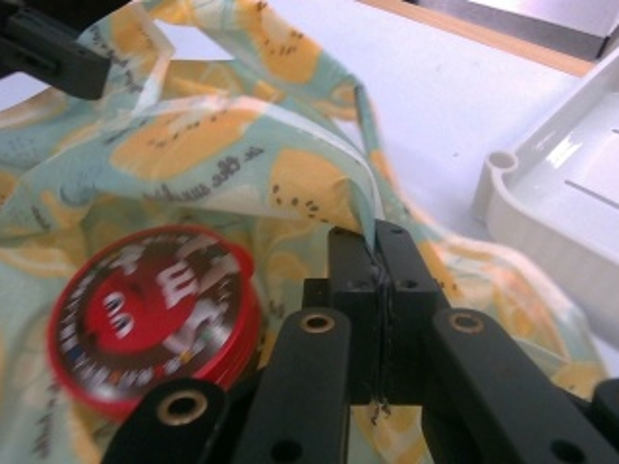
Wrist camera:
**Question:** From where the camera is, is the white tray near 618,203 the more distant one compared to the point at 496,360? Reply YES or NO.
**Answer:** YES

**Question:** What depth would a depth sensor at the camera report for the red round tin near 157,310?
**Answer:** 12.9 cm

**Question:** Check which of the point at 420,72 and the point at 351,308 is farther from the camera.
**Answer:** the point at 420,72

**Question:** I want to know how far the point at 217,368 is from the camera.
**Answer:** 12.0 cm

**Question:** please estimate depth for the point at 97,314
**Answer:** 13.1 cm

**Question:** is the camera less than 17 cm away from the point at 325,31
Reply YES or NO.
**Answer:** NO

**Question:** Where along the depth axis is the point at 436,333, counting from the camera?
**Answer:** 6.6 cm

